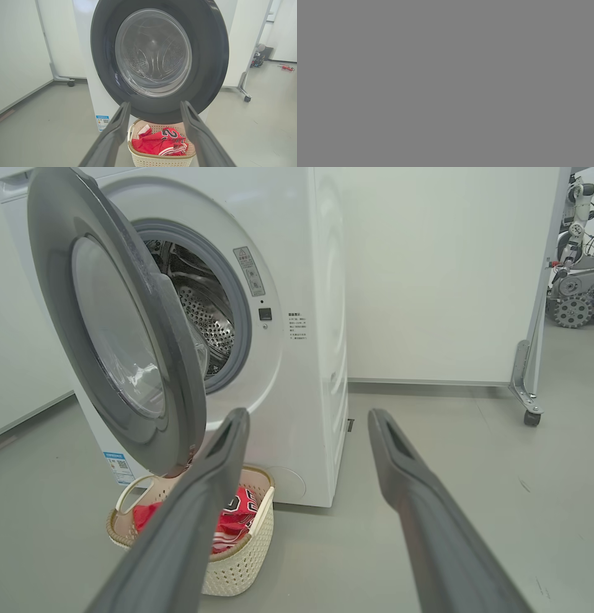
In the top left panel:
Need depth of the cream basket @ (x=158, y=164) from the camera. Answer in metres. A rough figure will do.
Roughly 0.50 metres.
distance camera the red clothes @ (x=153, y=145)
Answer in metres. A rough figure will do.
Its depth is about 0.56 metres.
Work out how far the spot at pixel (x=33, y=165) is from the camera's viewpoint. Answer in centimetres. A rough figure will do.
It's about 49 centimetres away.
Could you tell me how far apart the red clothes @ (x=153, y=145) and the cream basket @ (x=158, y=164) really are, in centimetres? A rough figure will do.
Close to 8 centimetres.
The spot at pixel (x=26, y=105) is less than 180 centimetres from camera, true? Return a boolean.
true
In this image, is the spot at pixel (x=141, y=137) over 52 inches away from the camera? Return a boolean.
false
